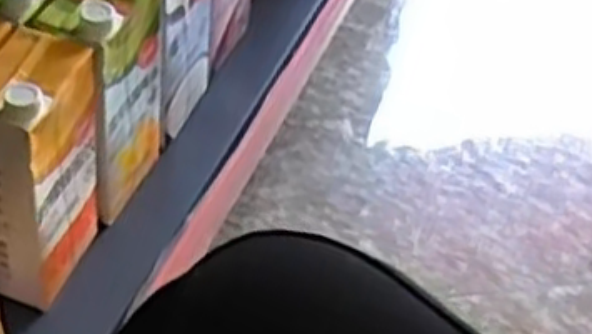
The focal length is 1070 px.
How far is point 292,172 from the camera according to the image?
1.20 m

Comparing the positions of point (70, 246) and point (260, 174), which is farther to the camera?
point (260, 174)

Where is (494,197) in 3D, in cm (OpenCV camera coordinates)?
(21.9, 3.4, 121.1)

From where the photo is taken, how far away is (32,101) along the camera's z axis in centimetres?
70.5

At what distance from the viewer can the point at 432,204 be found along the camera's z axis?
118.6 cm

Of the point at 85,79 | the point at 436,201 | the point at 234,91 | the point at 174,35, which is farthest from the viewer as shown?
the point at 436,201

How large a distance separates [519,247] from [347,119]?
0.832ft

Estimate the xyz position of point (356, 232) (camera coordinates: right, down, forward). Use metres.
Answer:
(0.064, 0.070, 1.157)

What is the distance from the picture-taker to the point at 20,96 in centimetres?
70.7

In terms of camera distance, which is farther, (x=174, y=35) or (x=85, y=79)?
(x=174, y=35)

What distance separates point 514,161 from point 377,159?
6.33 inches

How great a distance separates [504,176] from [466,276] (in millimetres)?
168

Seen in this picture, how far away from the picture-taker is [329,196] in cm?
118.2

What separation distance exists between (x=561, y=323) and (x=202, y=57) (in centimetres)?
43.7

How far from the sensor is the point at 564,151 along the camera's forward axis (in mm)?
1283

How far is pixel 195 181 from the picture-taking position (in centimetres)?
102.4

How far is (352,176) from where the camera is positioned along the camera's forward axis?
120.1cm

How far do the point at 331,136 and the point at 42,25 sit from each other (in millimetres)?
523

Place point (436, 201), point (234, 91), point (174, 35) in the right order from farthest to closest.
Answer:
point (436, 201), point (234, 91), point (174, 35)

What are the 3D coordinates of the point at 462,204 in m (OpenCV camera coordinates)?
(0.182, 0.041, 1.194)

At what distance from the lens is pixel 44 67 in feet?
2.46

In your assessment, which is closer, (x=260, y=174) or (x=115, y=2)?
(x=115, y=2)
